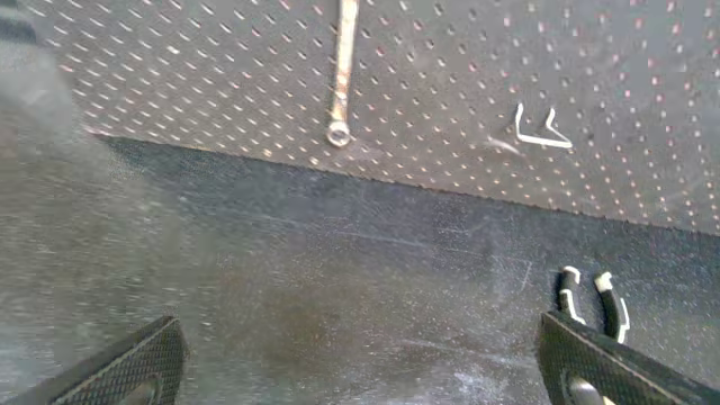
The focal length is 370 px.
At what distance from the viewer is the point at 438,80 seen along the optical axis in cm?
31.2

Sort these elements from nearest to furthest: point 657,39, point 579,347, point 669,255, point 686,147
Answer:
1. point 579,347
2. point 657,39
3. point 686,147
4. point 669,255

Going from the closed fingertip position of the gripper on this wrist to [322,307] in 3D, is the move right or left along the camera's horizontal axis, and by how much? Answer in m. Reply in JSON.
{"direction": "left", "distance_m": 0.027}

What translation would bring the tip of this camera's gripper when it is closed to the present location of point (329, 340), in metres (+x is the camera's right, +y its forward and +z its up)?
(-0.020, 0.217, -0.082)

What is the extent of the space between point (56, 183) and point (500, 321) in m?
0.46

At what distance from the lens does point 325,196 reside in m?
0.39

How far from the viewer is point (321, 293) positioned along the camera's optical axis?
0.34 m

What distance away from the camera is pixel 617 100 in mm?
302

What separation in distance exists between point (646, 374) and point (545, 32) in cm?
27.9

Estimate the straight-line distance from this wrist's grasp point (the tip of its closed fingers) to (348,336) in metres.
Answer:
0.23

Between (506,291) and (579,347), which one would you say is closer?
(579,347)

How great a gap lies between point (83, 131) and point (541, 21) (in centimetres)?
47.5

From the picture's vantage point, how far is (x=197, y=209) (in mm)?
372

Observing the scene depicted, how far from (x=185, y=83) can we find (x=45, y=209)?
18.9 cm

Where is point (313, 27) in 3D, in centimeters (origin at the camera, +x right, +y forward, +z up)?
(-3.1, 29.4, 14.2)

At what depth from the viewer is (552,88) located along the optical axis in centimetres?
30.3

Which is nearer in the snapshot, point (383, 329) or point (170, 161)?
point (383, 329)

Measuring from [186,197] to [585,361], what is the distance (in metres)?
0.38

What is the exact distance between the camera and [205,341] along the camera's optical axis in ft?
1.00

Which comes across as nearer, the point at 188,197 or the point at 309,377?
the point at 309,377

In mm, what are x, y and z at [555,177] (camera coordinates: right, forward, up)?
(207, 369, 27)

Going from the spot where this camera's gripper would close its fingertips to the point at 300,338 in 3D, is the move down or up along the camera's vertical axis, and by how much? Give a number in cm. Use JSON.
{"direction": "down", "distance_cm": 8.0}

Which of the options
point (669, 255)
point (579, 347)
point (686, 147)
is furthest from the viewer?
point (669, 255)

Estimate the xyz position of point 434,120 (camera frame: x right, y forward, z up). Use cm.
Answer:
(7.7, 34.1, 7.7)

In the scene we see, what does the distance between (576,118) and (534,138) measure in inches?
1.60

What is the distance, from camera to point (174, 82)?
0.35m

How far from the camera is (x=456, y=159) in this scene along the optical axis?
14.57 inches
